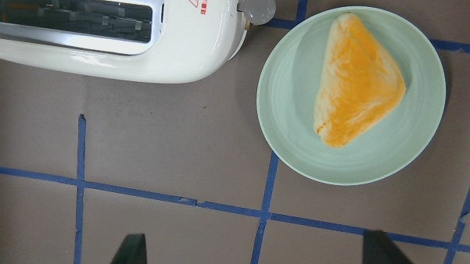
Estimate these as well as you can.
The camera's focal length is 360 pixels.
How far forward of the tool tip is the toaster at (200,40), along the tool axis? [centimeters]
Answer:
10.9
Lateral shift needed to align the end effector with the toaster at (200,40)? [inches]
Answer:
left by 1.2
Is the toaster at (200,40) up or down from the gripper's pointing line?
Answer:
up
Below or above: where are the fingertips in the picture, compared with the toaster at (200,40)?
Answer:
below
